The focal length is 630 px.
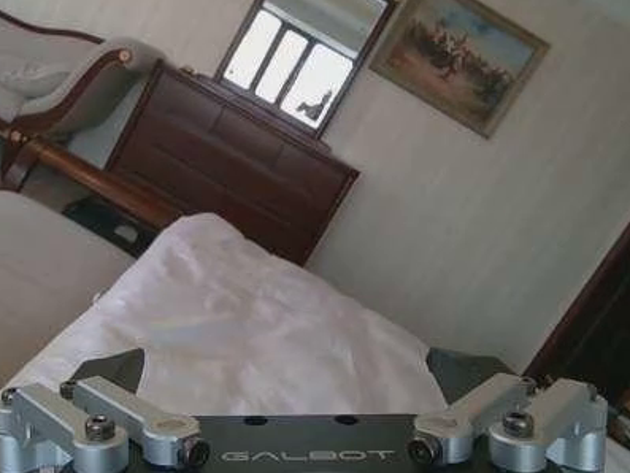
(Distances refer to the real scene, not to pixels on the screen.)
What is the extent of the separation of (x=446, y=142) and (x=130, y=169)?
68.62 inches

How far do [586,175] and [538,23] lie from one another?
888mm

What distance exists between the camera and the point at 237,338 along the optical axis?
1058 millimetres

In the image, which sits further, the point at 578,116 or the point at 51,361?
the point at 578,116

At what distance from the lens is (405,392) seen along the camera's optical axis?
4.246 feet

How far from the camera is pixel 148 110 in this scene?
2990 mm

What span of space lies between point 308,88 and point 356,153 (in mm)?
453

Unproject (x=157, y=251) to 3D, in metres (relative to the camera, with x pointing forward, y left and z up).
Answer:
(1.235, 0.316, -0.030)

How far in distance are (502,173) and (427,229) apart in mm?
516

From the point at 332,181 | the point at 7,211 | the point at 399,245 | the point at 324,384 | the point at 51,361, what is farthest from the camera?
the point at 399,245

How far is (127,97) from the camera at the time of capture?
3331 mm

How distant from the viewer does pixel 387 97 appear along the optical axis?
3504mm

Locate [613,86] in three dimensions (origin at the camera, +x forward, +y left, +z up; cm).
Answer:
(355.5, -162.7, 82.6)

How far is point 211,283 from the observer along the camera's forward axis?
1217 mm

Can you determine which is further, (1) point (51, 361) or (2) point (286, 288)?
(2) point (286, 288)

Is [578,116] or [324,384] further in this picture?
[578,116]

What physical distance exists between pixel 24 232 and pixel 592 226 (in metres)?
3.235

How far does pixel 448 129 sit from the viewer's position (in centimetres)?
355.8

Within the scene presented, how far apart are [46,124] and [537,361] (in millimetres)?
2962

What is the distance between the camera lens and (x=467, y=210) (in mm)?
3660

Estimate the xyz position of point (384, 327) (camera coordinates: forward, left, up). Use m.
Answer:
(1.663, -0.179, -0.237)

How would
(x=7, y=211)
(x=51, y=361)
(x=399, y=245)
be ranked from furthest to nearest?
(x=399, y=245)
(x=7, y=211)
(x=51, y=361)

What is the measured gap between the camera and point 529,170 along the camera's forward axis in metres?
3.629
